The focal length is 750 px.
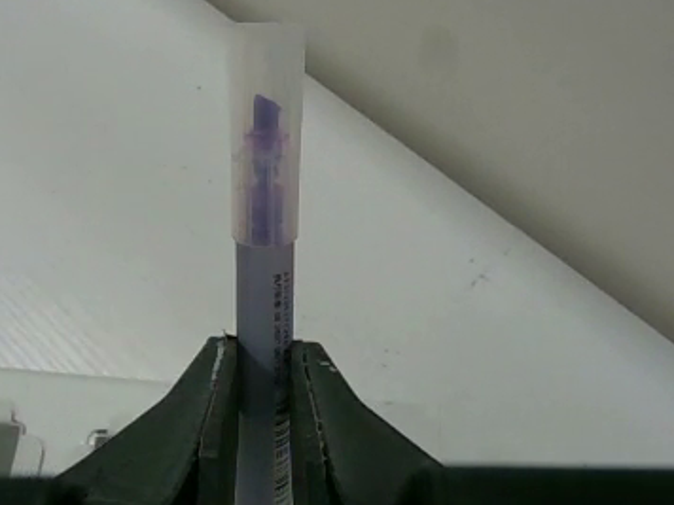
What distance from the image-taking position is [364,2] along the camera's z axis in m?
0.403

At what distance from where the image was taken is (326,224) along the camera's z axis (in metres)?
0.389

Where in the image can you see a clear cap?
(267, 180)

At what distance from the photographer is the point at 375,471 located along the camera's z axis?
8.1 centimetres

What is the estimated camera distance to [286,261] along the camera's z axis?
13.5cm

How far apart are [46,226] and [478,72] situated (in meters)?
0.228

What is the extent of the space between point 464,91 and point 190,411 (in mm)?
323

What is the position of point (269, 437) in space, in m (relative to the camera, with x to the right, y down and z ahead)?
(-0.013, 0.036, 0.144)

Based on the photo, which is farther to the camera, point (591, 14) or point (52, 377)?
point (591, 14)

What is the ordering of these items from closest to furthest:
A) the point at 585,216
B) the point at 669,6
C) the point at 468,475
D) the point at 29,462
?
the point at 468,475 → the point at 29,462 → the point at 669,6 → the point at 585,216

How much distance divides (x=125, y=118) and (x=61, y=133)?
3.7cm

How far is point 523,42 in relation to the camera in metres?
0.356

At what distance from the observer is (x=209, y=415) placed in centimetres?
10.1

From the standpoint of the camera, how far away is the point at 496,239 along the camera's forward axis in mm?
403

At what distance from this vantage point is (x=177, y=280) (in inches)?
13.90

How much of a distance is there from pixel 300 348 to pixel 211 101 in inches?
12.50

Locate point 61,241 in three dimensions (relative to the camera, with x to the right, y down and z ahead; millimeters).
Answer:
(-135, -6, 353)

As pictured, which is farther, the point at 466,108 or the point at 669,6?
the point at 466,108
